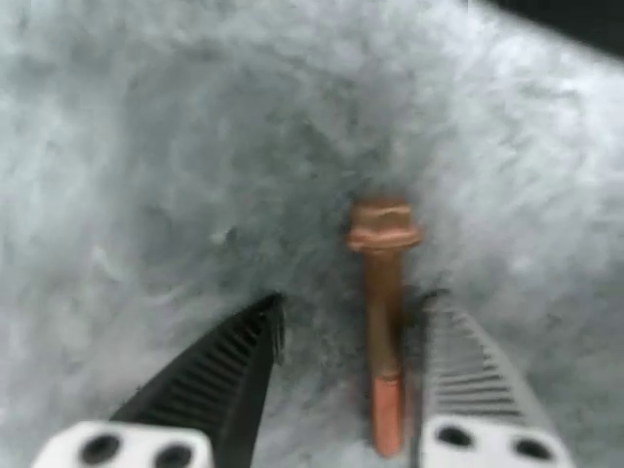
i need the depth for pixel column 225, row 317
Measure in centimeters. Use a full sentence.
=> Pixel column 225, row 317 appears at a camera distance of 12.9 cm.
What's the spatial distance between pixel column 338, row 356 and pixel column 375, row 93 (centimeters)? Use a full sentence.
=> The real-world distance between pixel column 338, row 356 and pixel column 375, row 93 is approximately 7.3 cm.
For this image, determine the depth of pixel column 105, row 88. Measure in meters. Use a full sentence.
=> From the lens, pixel column 105, row 88 is about 0.116 m away.
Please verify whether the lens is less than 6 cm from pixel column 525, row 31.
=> no
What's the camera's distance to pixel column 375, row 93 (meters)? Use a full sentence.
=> Pixel column 375, row 93 appears at a camera distance of 0.107 m.
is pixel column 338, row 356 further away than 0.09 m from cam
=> yes
